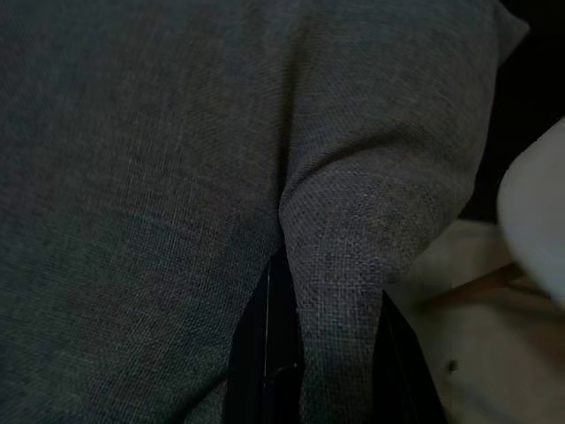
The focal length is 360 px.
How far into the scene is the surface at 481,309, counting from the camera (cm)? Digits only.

82

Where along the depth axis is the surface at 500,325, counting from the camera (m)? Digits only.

0.81

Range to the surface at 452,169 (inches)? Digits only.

4

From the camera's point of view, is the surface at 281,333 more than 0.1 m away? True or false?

false

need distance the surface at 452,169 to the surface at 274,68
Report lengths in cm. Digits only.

6

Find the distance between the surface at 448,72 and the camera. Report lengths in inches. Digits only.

4

